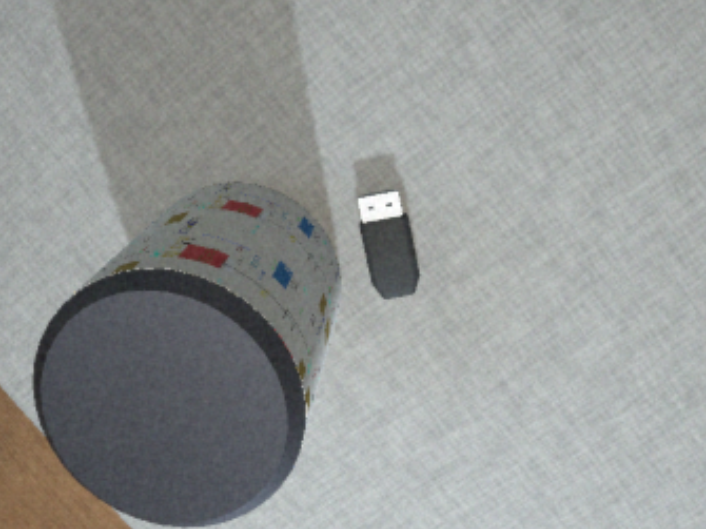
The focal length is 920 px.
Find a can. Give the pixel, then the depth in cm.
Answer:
(192, 359), 22.2 cm

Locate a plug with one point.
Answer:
(388, 245)

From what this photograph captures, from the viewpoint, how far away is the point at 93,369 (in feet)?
0.740

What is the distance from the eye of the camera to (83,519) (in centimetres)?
112.4

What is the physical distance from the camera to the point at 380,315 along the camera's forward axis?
1.090 feet

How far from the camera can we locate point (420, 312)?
1.085ft

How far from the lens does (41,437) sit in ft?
3.586

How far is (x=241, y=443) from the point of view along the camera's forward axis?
0.749 ft
